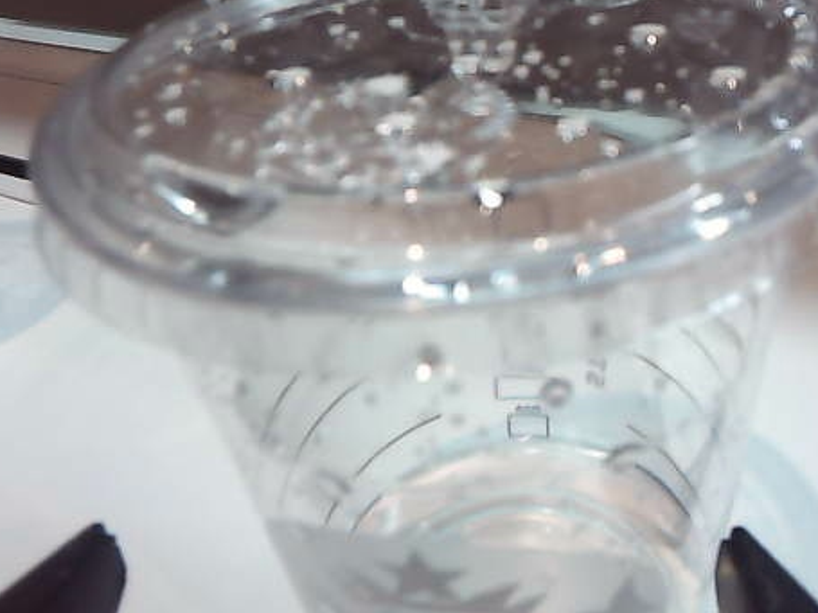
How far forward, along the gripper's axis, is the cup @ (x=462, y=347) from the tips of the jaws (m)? 0.152 m
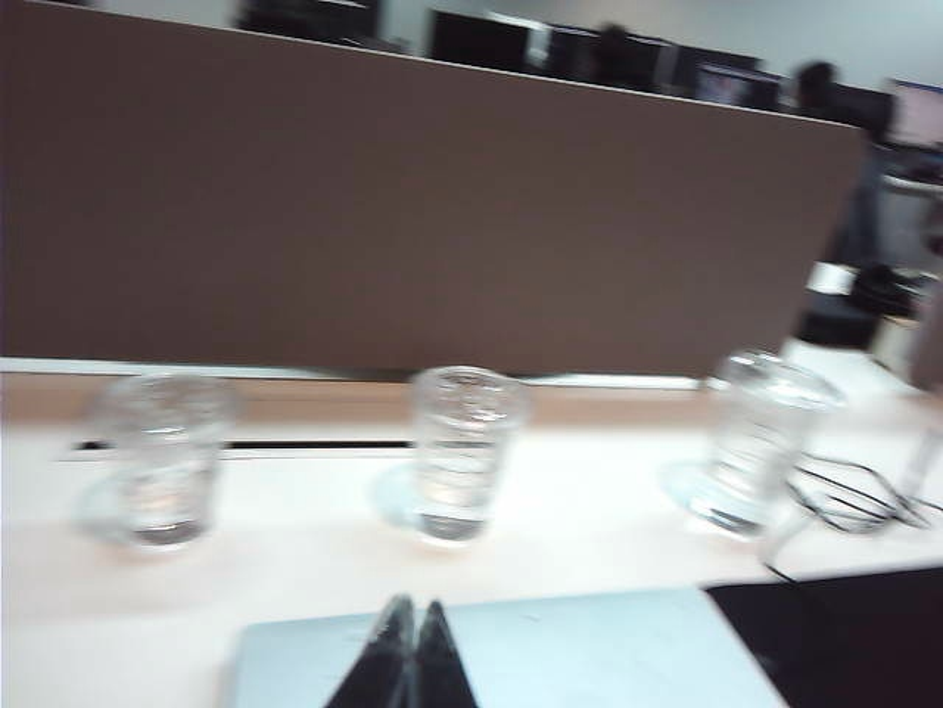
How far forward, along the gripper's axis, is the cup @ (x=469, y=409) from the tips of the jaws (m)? 0.344 m
